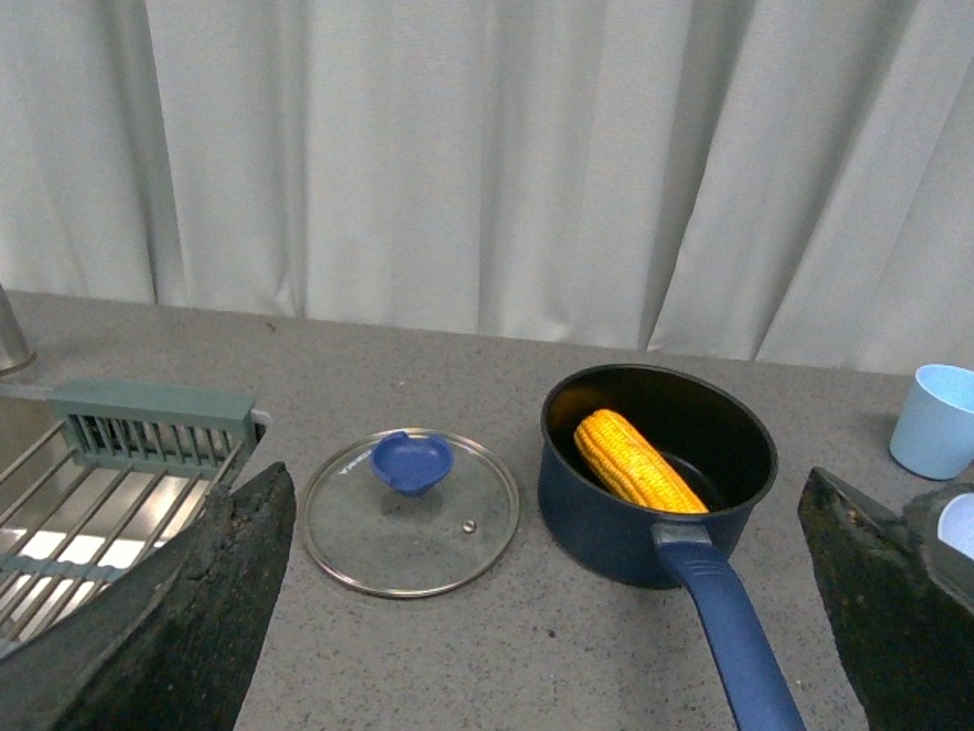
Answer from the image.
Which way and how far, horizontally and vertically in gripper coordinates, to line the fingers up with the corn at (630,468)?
right 96 millimetres, down 213 millimetres
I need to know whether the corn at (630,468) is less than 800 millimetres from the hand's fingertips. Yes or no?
yes
